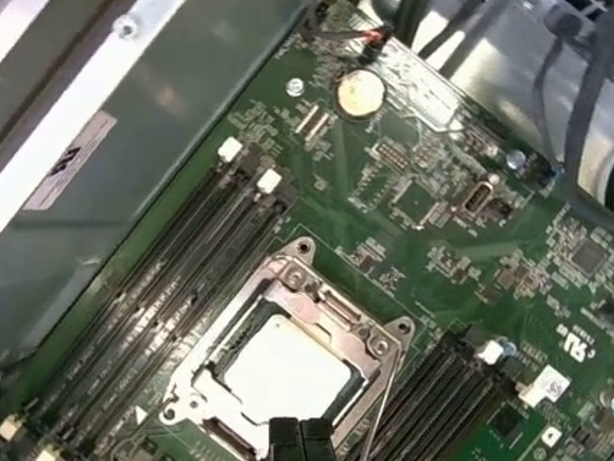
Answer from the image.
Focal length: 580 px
- What depth does the camera see the pale silver cpu at (283,369) at? Tell me briefly.
- Around 242 mm.
- What distance separates the cpu cover at (354,330) from the camera? Tell me briefly.
- 248 mm or so.
- Looking at the pale silver cpu at (283,369), how wide is it? Tell me briefly.
- About 44 mm across.
- Length of the straight line joining the cpu cover at (354,330) and the pale silver cpu at (283,369)? Tell me briefly.
- That's roughly 35 mm.
